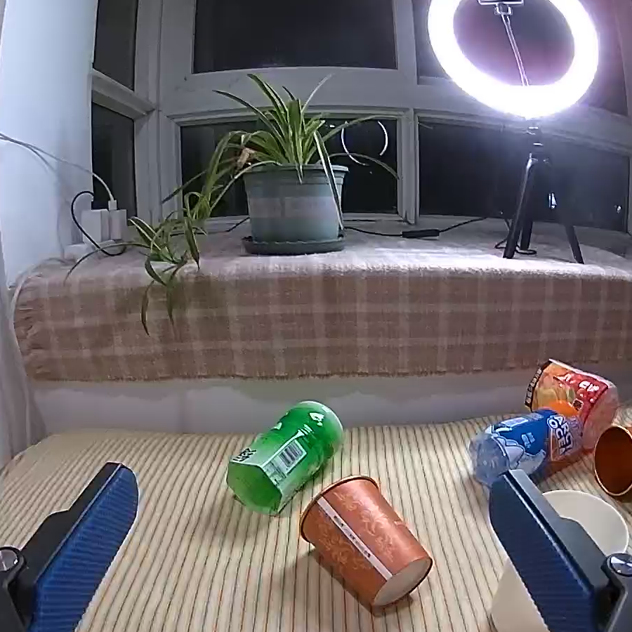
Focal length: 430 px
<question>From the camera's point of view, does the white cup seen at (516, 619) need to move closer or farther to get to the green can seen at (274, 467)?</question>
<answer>farther</answer>
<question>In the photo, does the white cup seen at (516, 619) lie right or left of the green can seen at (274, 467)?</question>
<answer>right</answer>
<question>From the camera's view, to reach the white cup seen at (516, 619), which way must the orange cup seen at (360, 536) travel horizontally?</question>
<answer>right</answer>
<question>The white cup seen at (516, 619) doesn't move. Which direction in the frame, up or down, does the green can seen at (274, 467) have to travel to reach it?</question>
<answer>down</answer>
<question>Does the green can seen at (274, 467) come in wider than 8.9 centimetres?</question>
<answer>nope</answer>
